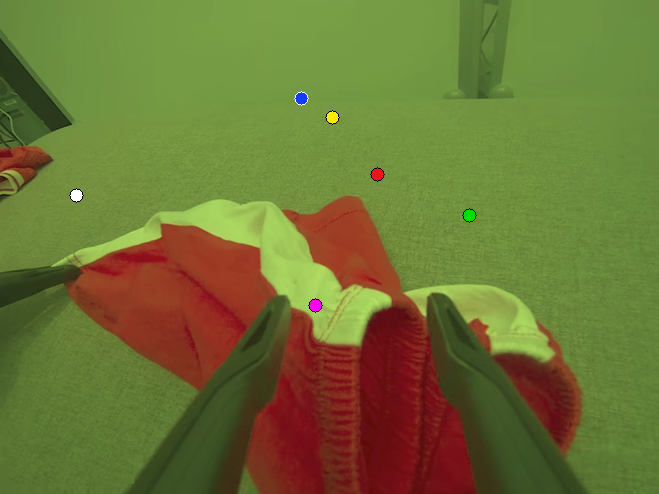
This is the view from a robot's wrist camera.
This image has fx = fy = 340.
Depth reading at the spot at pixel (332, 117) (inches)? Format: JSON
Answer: {"result_in": 14.0}
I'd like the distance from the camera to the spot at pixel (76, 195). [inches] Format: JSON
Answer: {"result_in": 14.1}
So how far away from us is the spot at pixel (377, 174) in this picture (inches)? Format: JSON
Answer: {"result_in": 10.3}
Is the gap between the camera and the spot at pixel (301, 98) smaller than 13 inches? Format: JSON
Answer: {"result": false}
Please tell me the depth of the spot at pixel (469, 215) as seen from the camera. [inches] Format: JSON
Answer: {"result_in": 8.3}
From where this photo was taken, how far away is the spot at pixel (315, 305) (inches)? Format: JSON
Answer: {"result_in": 4.8}
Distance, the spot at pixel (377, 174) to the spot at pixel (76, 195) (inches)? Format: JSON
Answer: {"result_in": 12.0}
